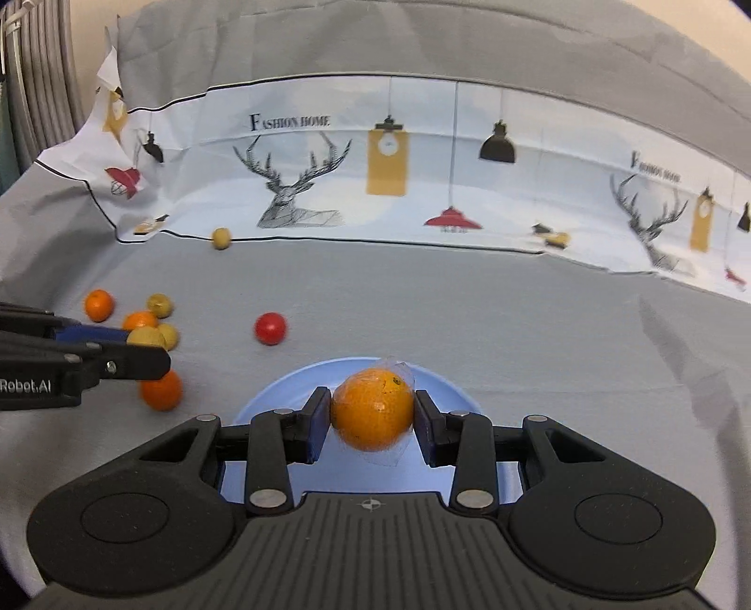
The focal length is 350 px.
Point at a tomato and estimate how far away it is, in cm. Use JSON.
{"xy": [270, 328], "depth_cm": 31.7}
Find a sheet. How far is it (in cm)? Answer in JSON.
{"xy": [422, 187], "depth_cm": 51.1}
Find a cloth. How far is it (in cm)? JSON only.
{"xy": [422, 309], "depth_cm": 35.8}
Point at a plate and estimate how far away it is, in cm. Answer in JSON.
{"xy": [447, 387], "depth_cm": 26.6}
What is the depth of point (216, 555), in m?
0.041
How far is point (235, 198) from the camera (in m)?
0.517
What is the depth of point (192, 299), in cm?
36.6
